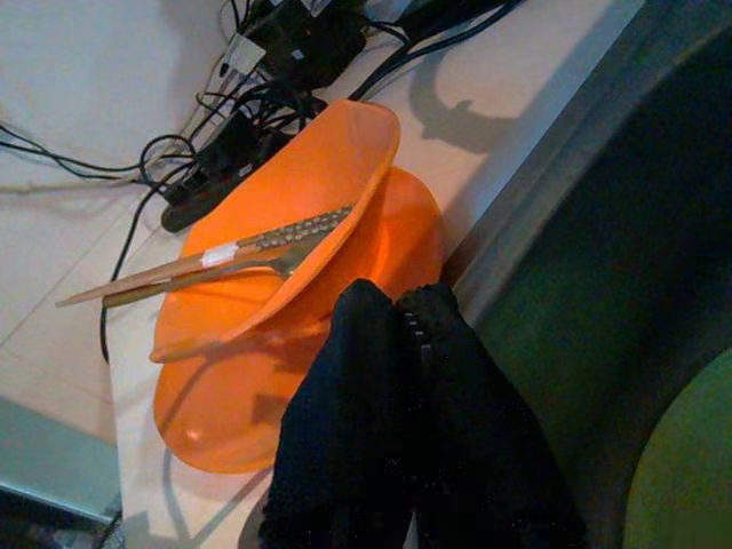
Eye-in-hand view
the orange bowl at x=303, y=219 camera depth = 12.8 in
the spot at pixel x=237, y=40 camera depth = 23.7 in
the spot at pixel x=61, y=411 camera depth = 31.0 in
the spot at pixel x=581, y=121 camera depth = 9.5 in
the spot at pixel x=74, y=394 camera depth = 30.8 in
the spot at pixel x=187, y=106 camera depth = 27.6 in
